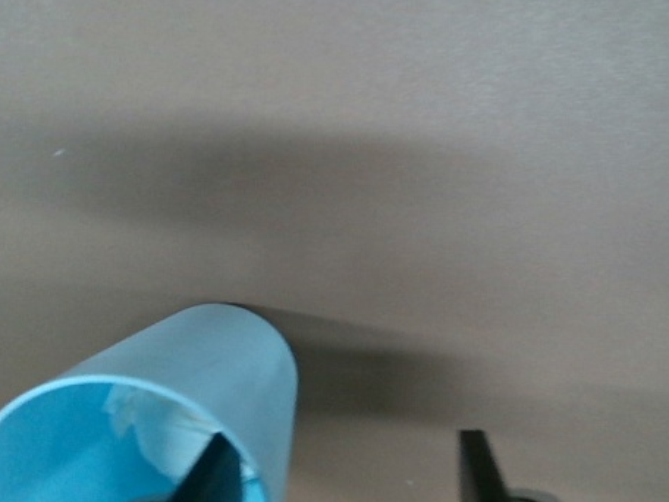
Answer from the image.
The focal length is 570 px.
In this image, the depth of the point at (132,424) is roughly 211 mm.
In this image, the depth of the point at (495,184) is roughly 192 mm.
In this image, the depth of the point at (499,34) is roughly 180 mm.
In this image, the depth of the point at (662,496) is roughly 213 mm.
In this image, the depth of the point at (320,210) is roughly 203 mm.
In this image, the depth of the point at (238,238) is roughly 209 mm.
